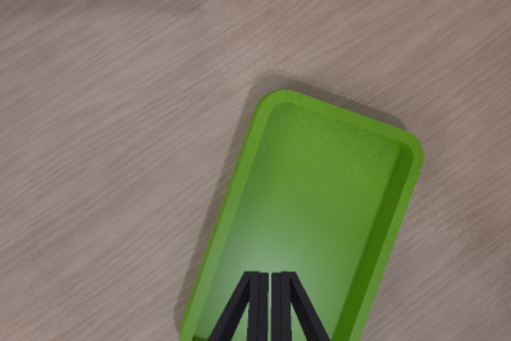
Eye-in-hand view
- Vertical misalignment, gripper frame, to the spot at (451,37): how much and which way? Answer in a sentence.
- In the gripper's frame, the spot at (451,37) sits relative to its pointing line, up or down, at 7 mm up.
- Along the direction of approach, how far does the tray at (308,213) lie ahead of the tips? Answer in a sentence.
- Only counting the approach direction, the tray is forward of the fingertip plane by 96 mm.
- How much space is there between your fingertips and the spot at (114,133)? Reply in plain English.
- Straight-line range from the fingertips to the spot at (114,133): 130 mm.
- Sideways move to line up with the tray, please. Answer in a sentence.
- Compared with the fingertips, the tray sits off to the side by 19 mm right.
